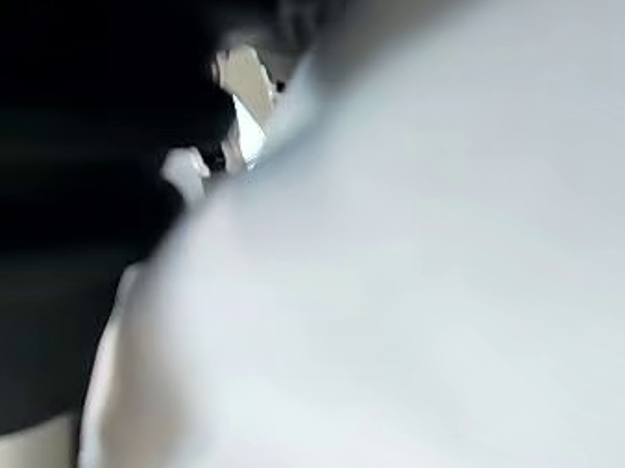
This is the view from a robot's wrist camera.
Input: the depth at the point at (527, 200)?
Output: About 0.091 m
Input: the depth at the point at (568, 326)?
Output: About 0.086 m
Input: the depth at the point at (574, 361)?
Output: About 0.085 m
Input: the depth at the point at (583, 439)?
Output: About 0.083 m
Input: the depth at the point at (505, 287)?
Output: About 0.091 m
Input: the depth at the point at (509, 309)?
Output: About 0.091 m
